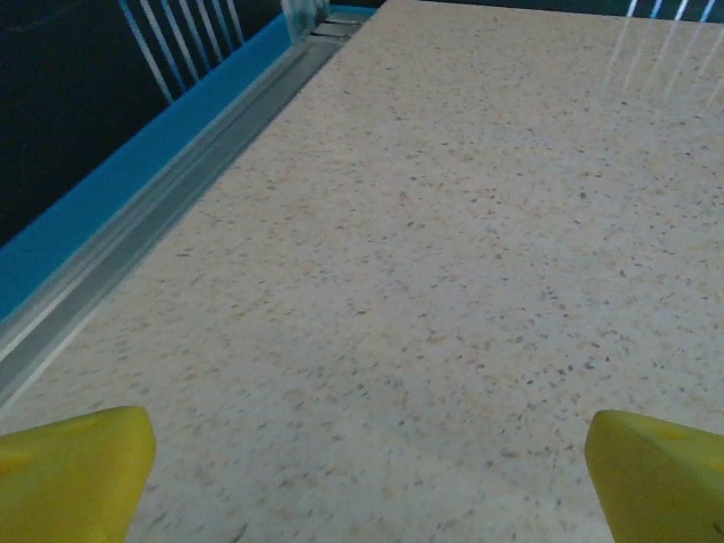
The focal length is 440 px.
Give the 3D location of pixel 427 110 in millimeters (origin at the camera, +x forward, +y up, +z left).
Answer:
(323, 118, -48)

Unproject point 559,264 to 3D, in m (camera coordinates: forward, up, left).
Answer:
(0.225, 0.003, -0.101)

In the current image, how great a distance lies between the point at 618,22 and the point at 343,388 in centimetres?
40.2

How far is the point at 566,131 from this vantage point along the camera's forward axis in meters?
0.291

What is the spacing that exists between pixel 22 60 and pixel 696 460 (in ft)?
1.222

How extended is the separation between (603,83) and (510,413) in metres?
0.272

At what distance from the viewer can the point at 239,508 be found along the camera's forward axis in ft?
0.552

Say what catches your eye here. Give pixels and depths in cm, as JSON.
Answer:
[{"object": "blue side rail", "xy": [125, 187], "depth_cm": 33.6}, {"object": "speckled table", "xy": [453, 226], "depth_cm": 24.8}]

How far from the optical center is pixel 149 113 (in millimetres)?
365

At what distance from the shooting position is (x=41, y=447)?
0.072 meters

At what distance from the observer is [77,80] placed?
306 mm

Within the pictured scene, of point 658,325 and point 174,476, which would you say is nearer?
point 174,476

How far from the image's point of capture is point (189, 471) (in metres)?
0.179

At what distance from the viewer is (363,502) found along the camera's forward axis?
16.5 centimetres

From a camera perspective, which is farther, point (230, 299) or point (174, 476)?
point (230, 299)

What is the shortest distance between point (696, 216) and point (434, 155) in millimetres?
150

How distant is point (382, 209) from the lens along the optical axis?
0.859ft

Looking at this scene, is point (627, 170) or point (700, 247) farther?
point (627, 170)
